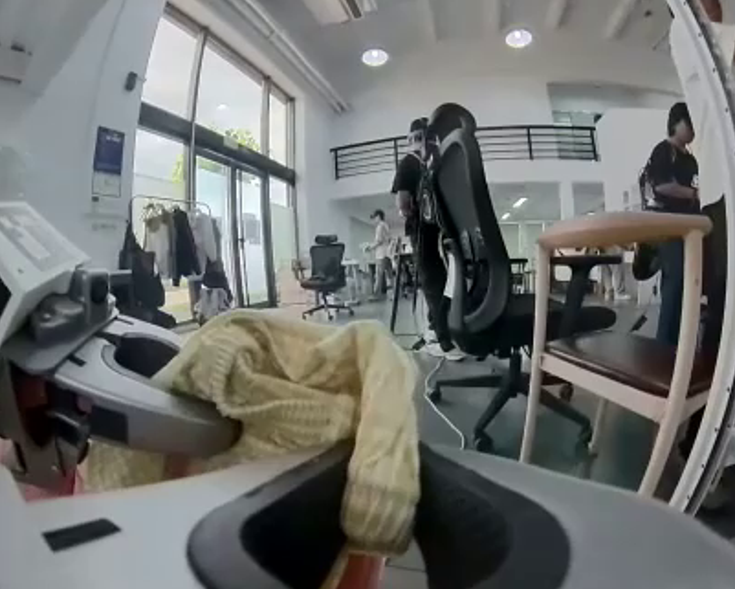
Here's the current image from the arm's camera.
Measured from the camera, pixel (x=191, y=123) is 3.13 meters away.
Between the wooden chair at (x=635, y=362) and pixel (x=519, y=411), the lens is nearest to the wooden chair at (x=635, y=362).
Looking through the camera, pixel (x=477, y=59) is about 4.96 meters away.
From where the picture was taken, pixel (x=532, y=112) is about 4.89 meters away.
